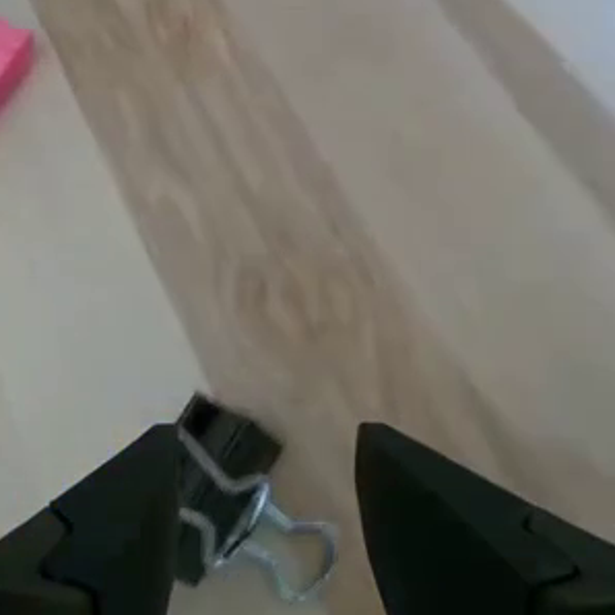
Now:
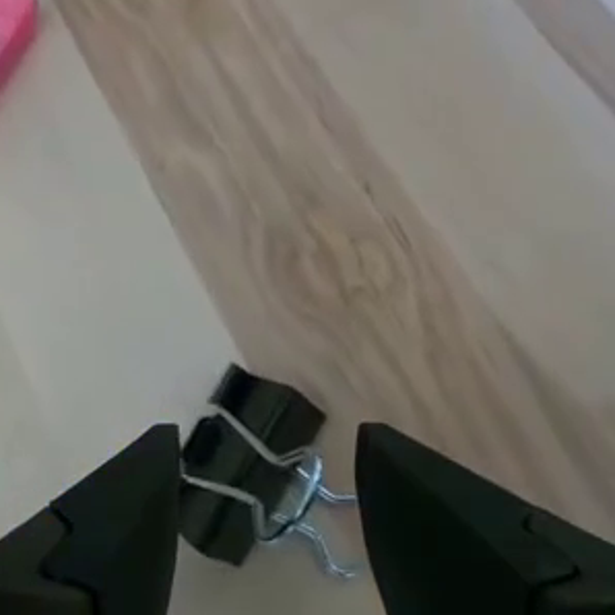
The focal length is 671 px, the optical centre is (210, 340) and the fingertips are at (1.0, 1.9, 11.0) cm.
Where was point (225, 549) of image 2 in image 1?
[185, 569]
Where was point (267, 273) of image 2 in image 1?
[236, 306]
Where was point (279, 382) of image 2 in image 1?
[239, 411]
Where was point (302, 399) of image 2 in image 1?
[258, 429]
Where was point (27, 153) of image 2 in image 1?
[15, 182]
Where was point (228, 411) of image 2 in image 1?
[191, 436]
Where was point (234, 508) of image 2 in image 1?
[190, 530]
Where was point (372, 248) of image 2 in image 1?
[338, 286]
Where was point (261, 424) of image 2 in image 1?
[219, 452]
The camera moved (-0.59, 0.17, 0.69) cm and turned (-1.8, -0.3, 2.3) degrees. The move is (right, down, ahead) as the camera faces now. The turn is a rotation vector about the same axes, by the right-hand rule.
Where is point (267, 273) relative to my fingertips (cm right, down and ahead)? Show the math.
In image 1: (236, 306)
Lens distortion: small
With the camera's turn undone = (236, 306) rotated by (1.8, 0.3, -2.3) degrees = (238, 284)
Shift in x = 238 - 267 = -29 px
Pixels from centre = 238 - 210 = 28 px
Depth = (focal length * move right - pixels from centre * move ahead) / shift = (671 * (-0.59) - 28 * 0.69) / (-29) = (-395.89 - 19.32) / (-29) = -415.21 / (-29) = 14.3 cm
Right of the camera = (x - centre x) * depth / focal length = (267 - 210) * 14.3 / 671 = 1.2 cm
Down from the camera = (y - centre y) * depth / focal length = (273 - 340) * 14.3 / 671 = -1.4 cm
Offset = (right, down, depth) - fingertips = (1.2, -1.4, 14.3) - (1.0, 1.9, 11.0) = (0.2, -3.3, 3.3) cm
Would closing now pinch that exact spot? no
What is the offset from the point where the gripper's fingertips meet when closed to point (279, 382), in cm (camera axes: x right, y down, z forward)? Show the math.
In image 1: (239, 411)
Lens distortion: small
With the camera's turn undone = (239, 411) rotated by (1.8, 0.3, -2.3) degrees = (245, 388)
Shift in x = 245 - 279 = -34 px
Pixels from centre = 245 - 210 = 35 px
Depth = (focal length * move right - pixels from centre * move ahead) / shift = (671 * (-0.59) - 35 * 0.69) / (-34) = (-395.89 - 24.15) / (-34) = -420.04 / (-34) = 12.4 cm
Right of the camera = (x - centre x) * depth / focal length = (279 - 210) * 12.4 / 671 = 1.3 cm
Down from the camera = (y - centre y) * depth / focal length = (382 - 340) * 12.4 / 671 = 0.8 cm
Offset = (right, down, depth) - fingertips = (1.3, 0.8, 12.4) - (1.0, 1.9, 11.0) = (0.3, -1.1, 1.4) cm
Would closing now pinch that exact spot? no
